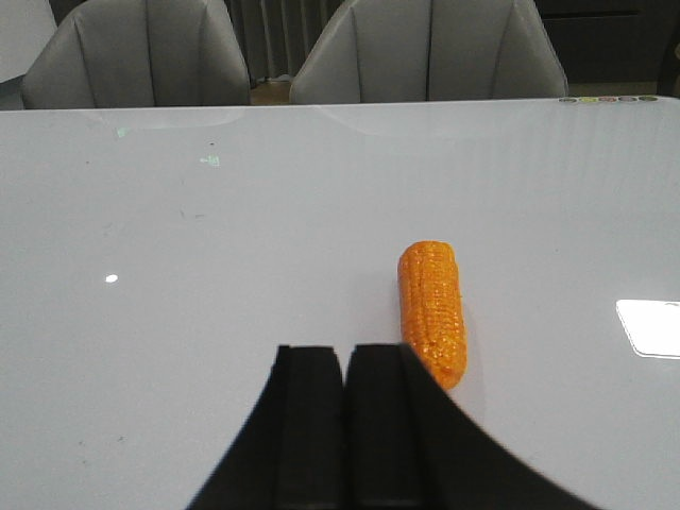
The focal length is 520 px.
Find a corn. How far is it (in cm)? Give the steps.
Pixel: (431, 309)
Edges: (400, 319), (463, 312)
Apparent size = √((463 - 400)² + (319 - 312)²) = 63 px
True size ≈ 4.0 cm
Depth = focal length · true size / apparent size = 520 · 4.0 / 63 = 33.0 cm
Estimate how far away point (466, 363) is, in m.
0.340
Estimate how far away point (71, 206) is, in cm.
58.1
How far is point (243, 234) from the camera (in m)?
0.503
